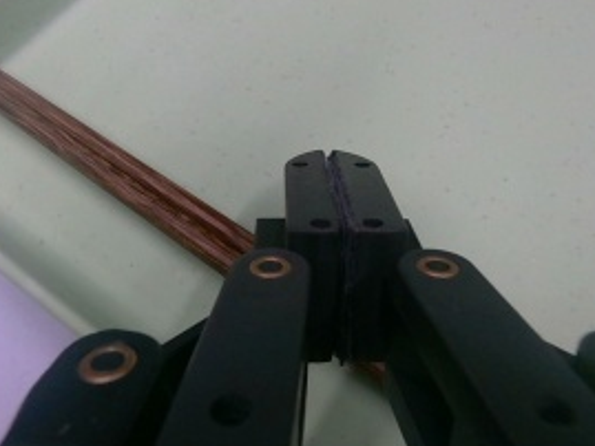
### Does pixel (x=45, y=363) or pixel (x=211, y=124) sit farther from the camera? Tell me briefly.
Probably pixel (x=211, y=124).

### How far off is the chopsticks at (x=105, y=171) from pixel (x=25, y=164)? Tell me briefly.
About 2.3 cm.

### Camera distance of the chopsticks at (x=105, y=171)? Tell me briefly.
Roughly 11.3 cm.

